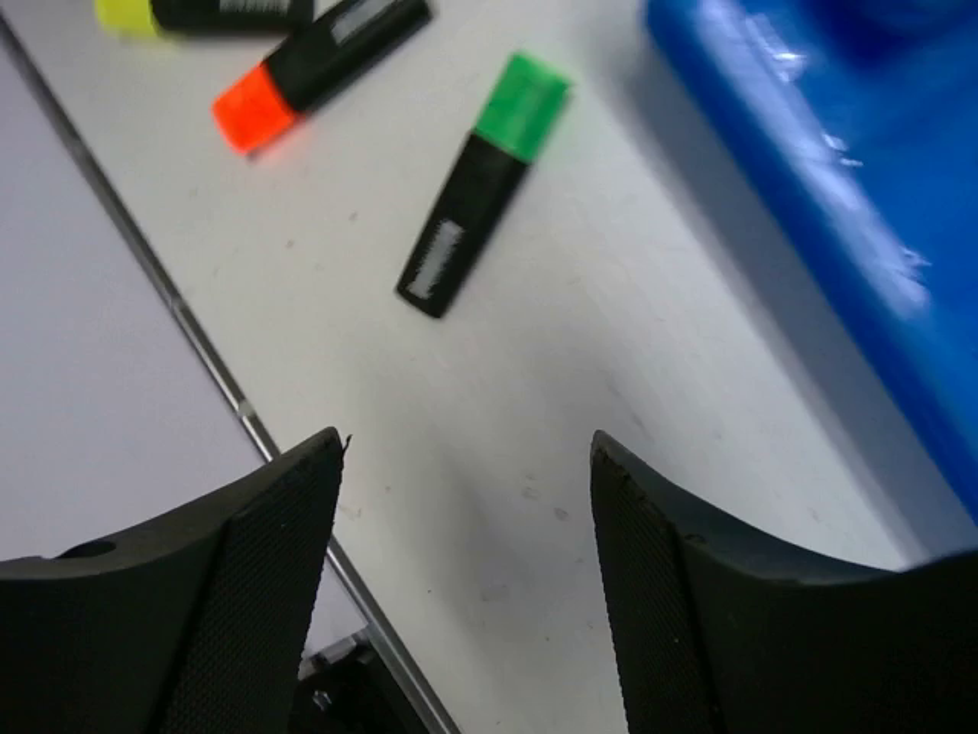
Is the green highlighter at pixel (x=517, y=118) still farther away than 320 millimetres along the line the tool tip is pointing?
No

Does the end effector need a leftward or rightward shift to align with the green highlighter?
Right

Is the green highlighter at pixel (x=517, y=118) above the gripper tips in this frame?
Yes

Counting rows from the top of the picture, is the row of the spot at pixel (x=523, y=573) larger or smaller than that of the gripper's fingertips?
Larger

